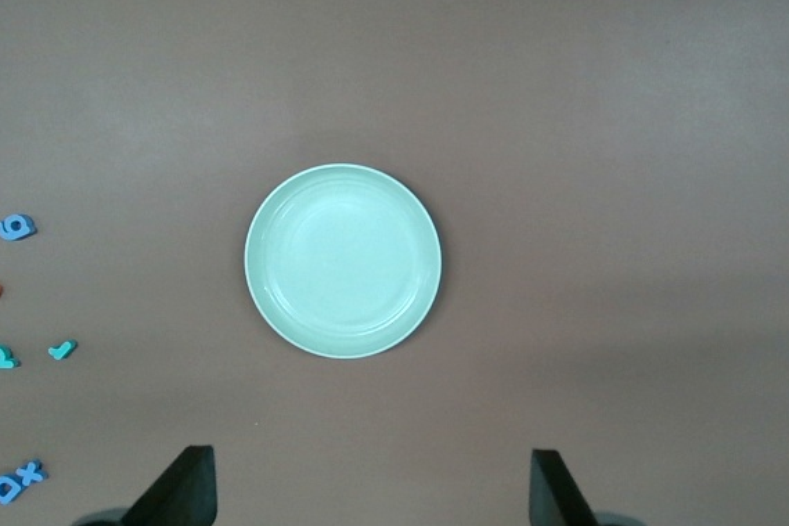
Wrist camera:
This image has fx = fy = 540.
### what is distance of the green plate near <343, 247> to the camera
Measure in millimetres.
About 557 mm.

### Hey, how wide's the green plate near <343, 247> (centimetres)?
About 19.8 cm.

